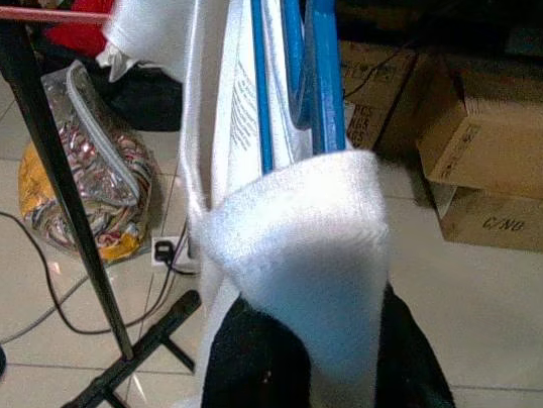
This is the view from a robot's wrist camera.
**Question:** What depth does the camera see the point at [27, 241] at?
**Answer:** 1022 mm.

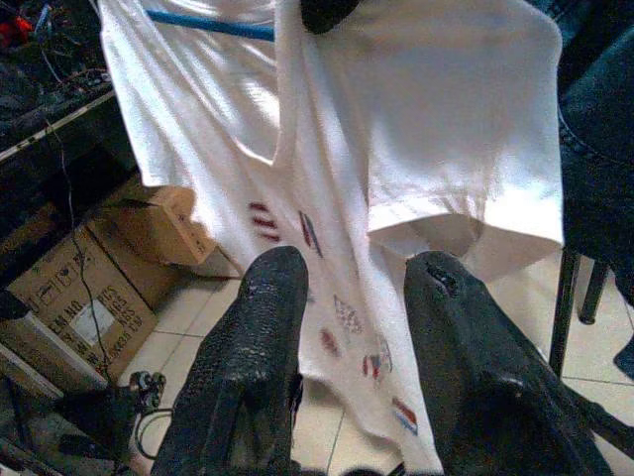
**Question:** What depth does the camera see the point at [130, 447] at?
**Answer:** 981 mm.

